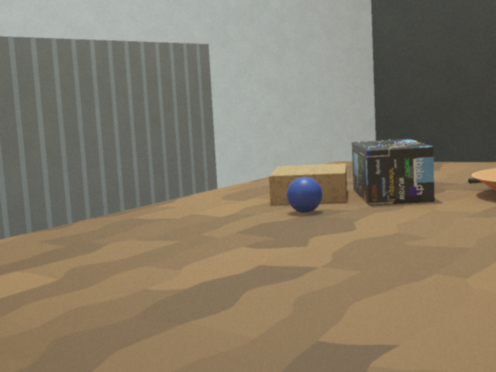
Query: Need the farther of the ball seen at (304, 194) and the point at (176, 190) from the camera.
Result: the point at (176, 190)
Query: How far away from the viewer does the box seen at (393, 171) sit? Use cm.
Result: 83.5 cm
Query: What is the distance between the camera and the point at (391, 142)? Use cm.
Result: 92.5 cm
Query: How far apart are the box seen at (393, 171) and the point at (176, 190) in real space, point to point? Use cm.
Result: 67.7 cm
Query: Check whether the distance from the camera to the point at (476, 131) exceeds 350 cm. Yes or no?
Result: no
